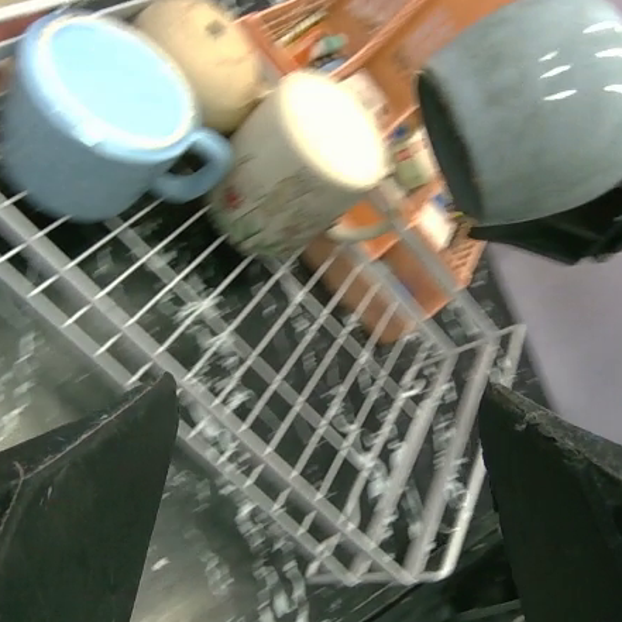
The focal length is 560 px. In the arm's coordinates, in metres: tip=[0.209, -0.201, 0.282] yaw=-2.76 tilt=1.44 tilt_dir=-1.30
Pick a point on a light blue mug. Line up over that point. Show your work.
Light blue mug: at (99, 114)
Going straight down, the gripper lands at: (38, 521)
Error right in the image ~ -0.055 m, after correcting for the viewing angle (in raw pixels, the point is right of the landing spot)
Error up in the image ~ 0.190 m
Image right, in the arm's axes = (cos(yaw), sin(yaw)) = (cos(-2.76), sin(-2.76)) = (-0.928, -0.372)
Image up, in the arm's axes = (-sin(yaw), cos(yaw)) = (0.372, -0.928)
Move = error right * image right + error up * image up = -0.055 * (-0.928, -0.372) + 0.190 * (0.372, -0.928) = (0.122, -0.156) m
Goal = tip + move = (0.209, -0.201) + (0.122, -0.156) = (0.331, -0.357) m
Distance to move = sqrt(0.122**2 + (-0.156)**2) = 0.198 m
Lined up before the move (within 0.02 m)? 0.198 >= 0.02, so no
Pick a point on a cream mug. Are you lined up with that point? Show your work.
Cream mug: at (309, 150)
Going straight down, the gripper lands at: (38, 521)
Error right in the image ~ 0.068 m
Error up in the image ~ 0.226 m
Image right, in the arm's axes = (cos(yaw), sin(yaw)) = (cos(-2.76), sin(-2.76)) = (-0.928, -0.372)
Image up, in the arm's axes = (-sin(yaw), cos(yaw)) = (0.372, -0.928)
Move = error right * image right + error up * image up = 0.068 * (-0.928, -0.372) + 0.226 * (0.372, -0.928) = (0.021, -0.235) m
Goal = tip + move = (0.209, -0.201) + (0.021, -0.235) = (0.230, -0.436) m
Distance to move = sqrt(0.021**2 + (-0.235)**2) = 0.236 m
Lined up (within 0.02 m)? 0.236 >= 0.02, so no
